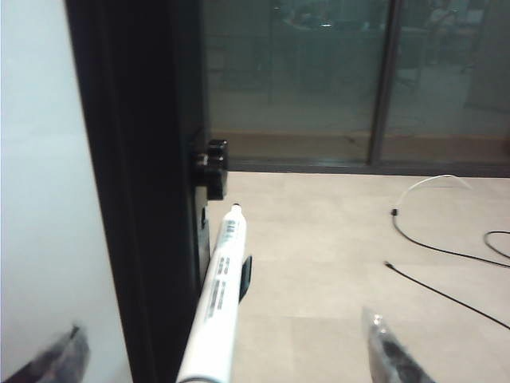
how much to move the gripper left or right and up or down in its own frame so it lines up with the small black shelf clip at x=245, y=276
0.2 cm to the right; 2.9 cm down
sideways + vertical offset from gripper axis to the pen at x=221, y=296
0.5 cm to the left; 2.1 cm down
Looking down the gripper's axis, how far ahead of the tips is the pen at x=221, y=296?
About 3.1 cm
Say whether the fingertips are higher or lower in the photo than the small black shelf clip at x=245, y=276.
Lower
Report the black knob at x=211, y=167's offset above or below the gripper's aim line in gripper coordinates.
2.4 cm up
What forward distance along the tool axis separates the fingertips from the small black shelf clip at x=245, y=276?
About 4.9 cm
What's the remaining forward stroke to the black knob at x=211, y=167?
About 4.7 cm
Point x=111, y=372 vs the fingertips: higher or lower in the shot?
Lower
